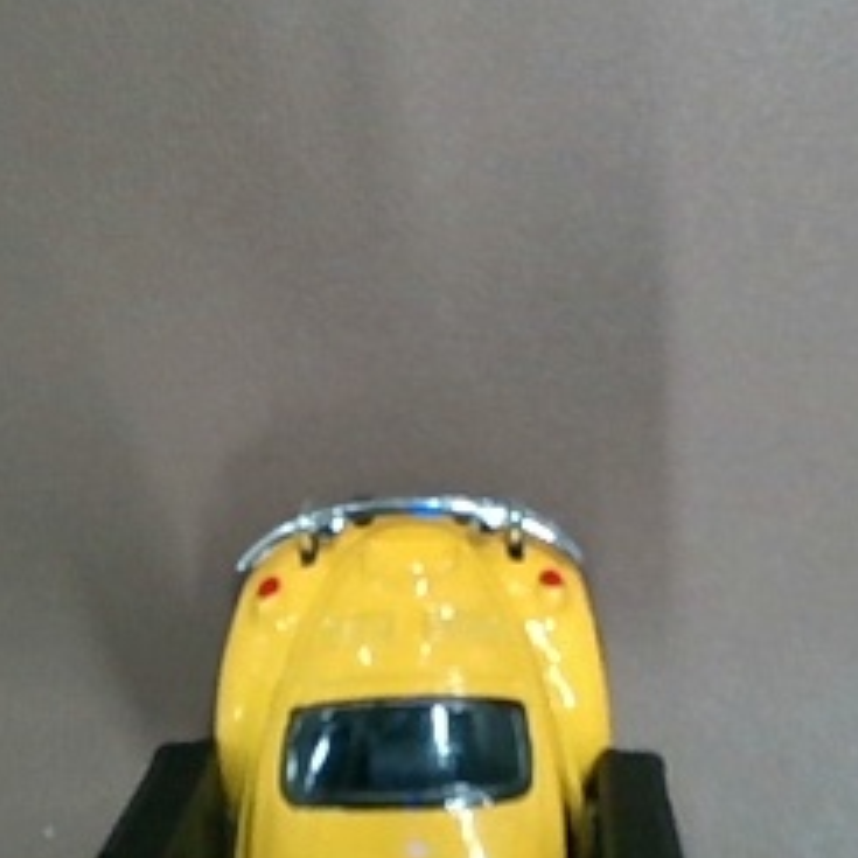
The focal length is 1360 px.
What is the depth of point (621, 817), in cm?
13.9
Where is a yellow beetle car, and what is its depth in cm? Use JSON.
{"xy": [414, 838], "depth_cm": 13.6}
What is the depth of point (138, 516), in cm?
16.6
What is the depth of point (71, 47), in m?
0.16
